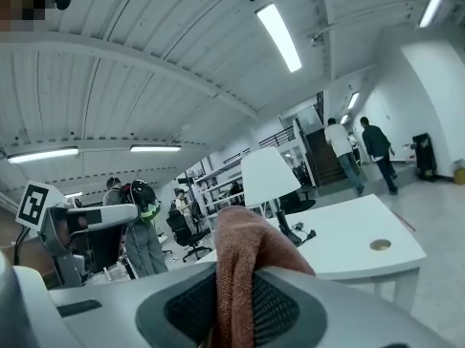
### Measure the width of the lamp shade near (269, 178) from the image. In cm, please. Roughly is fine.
17

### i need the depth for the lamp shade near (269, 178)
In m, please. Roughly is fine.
0.45

